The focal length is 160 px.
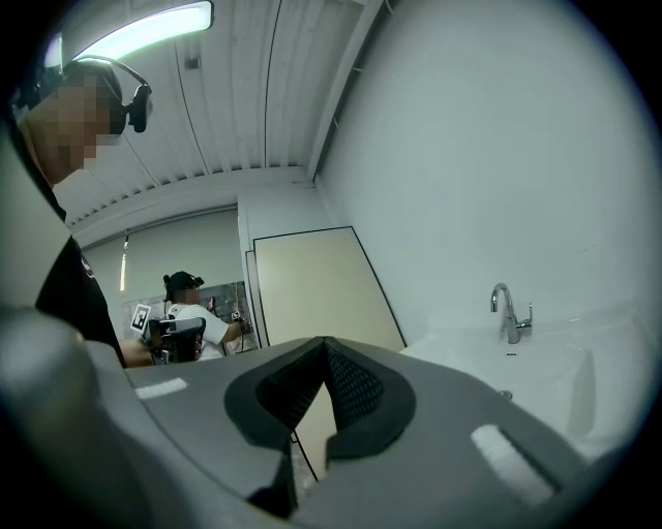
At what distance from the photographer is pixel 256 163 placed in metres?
1.719

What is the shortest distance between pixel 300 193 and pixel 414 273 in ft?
5.454

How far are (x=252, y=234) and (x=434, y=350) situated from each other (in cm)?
180.9

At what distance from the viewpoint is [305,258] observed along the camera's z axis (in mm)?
1204

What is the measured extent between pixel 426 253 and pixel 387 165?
0.639 m

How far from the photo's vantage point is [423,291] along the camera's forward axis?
0.849m

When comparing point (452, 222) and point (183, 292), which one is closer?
point (452, 222)

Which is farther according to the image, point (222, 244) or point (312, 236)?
point (222, 244)

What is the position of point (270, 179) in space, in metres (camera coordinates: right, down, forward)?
(-0.724, -1.046, 1.831)

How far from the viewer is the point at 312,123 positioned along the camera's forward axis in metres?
1.384

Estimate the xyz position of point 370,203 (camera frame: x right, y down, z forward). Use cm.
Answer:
(35.1, -45.3, 117.6)

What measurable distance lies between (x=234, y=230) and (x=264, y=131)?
3.968ft

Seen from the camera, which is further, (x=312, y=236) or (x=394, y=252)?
(x=312, y=236)

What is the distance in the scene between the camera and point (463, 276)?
1.992 feet

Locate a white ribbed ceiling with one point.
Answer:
[249, 92]

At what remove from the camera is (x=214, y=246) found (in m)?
1.650

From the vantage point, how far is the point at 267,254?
3.802ft

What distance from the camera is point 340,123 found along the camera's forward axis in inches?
50.90
